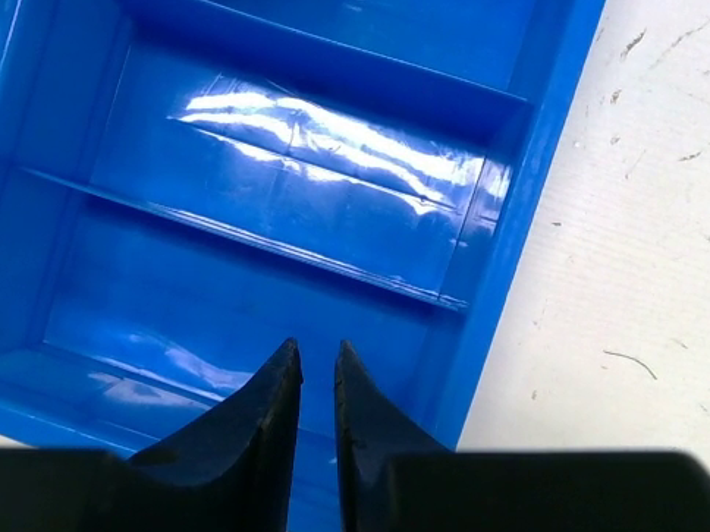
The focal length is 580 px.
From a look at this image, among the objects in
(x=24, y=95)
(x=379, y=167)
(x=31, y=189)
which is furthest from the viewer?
(x=379, y=167)

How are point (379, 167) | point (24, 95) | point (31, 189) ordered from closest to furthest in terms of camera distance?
1. point (24, 95)
2. point (31, 189)
3. point (379, 167)

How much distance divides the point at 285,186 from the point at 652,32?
188mm

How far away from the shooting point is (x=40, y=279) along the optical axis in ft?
0.855

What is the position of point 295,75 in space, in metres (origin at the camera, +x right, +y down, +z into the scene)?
(-0.028, -0.088, 0.270)

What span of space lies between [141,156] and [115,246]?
0.151 ft

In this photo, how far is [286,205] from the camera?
0.276m

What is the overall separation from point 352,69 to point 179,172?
0.098 metres

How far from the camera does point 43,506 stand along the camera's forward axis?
0.101ft

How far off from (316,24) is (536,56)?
10.6 centimetres

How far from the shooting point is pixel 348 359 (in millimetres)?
130

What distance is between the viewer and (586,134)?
27.7 centimetres

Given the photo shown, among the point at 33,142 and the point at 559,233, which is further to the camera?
the point at 559,233

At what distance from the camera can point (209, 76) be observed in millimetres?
277

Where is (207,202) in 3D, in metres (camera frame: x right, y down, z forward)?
(-0.071, -0.030, 0.277)

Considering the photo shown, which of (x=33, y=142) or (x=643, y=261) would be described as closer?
(x=33, y=142)

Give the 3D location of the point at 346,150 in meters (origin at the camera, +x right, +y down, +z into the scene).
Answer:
(-0.004, -0.055, 0.276)

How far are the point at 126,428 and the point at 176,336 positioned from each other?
73mm

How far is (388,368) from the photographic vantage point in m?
0.276

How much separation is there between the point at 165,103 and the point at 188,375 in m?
0.133

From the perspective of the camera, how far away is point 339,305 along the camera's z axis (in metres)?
0.276

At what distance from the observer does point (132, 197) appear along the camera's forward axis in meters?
0.277

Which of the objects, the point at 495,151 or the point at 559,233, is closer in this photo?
the point at 495,151
